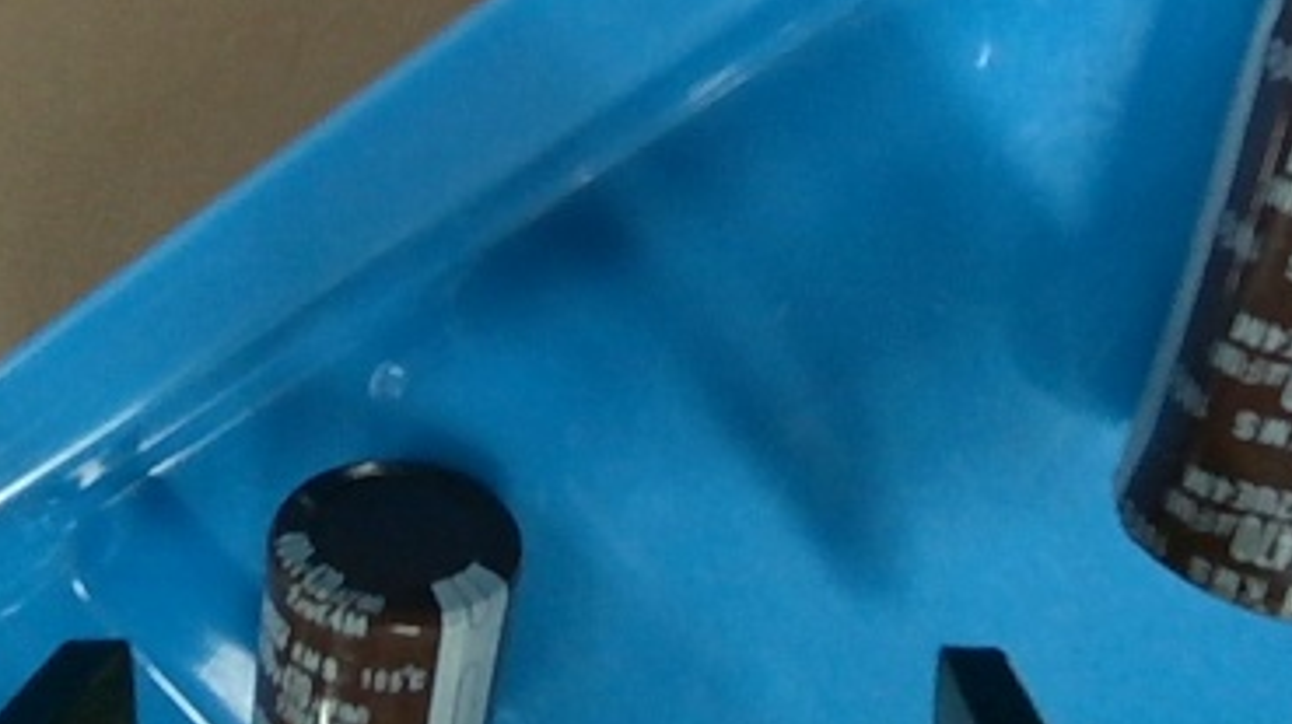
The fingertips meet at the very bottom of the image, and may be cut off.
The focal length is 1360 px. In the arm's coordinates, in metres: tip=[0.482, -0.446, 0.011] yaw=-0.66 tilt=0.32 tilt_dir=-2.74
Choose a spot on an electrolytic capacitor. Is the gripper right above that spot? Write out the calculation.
Electrolytic capacitor: at (393, 557)
Where the gripper would land: (562, 632)
Error right in the image ≈ -0.014 m
Error up in the image ≈ 0.025 m
Image right, in the arm's axes = (cos(yaw), sin(yaw)) = (cos(-0.66), sin(-0.66)) = (0.790, -0.613)
Image up, in the arm's axes = (-sin(yaw), cos(yaw)) = (0.613, 0.790)
Move = error right * image right + error up * image up = -0.014 * (0.790, -0.613) + 0.025 * (0.613, 0.790) = (0.004, 0.028) m
Goal = tip + move = (0.482, -0.446) + (0.004, 0.028) = (0.486, -0.418) m
Distance to move = sqrt(0.004^2 + 0.028^2) = 0.028 m
Lined up (within 0.02 m)? 0.028 >= 0.02, so no
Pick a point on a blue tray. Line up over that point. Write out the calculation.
Blue tray: at (761, 243)
Where the gripper would land: (562, 632)
Error right in the image ≈ 0.025 m
Error up in the image ≈ 0.057 m
Image right, in the arm's axes = (cos(yaw), sin(yaw)) = (cos(-0.66), sin(-0.66)) = (0.790, -0.613)
Image up, in the arm's axes = (-sin(yaw), cos(yaw)) = (0.613, 0.790)
Move = error right * image right + error up * image up = 0.025 * (0.790, -0.613) + 0.057 * (0.613, 0.790) = (0.055, 0.030) m
Goal = tip + move = (0.482, -0.446) + (0.055, 0.030) = (0.537, -0.416) m
Distance to move = sqrt(0.055^2 + 0.030^2) = 0.063 m
Lined up before moving (within 0.02 m)? 0.063 >= 0.02, so no
